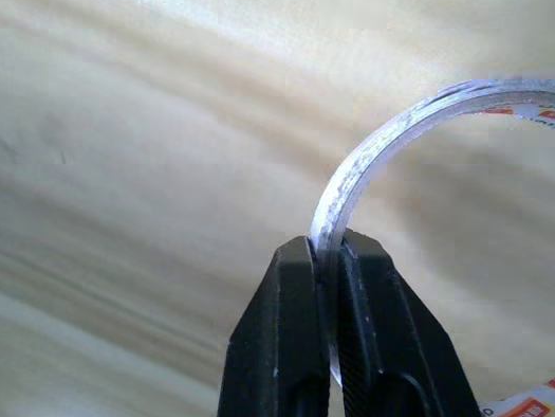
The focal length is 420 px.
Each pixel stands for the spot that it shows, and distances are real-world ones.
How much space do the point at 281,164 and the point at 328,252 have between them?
9.0 centimetres

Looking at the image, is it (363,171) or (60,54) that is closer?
(363,171)

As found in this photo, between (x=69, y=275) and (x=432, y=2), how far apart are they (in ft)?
0.61

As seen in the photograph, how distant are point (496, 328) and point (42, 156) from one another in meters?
0.20

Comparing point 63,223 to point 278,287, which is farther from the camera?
point 63,223

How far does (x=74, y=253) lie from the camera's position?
7.04 inches

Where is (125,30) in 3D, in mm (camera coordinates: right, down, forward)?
(-63, -74, 173)

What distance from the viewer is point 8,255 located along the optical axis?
0.18m

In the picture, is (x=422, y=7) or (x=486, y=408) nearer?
(x=486, y=408)

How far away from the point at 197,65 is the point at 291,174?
5.9cm

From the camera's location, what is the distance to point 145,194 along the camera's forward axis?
0.579 feet

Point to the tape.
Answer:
(391, 163)

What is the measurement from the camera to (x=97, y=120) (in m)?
0.18

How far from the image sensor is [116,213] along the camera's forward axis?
177mm

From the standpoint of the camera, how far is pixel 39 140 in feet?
0.58

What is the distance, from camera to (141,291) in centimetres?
17.8

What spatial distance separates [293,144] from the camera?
0.17 metres

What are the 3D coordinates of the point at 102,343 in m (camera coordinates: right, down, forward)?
(-0.076, 0.058, 0.179)
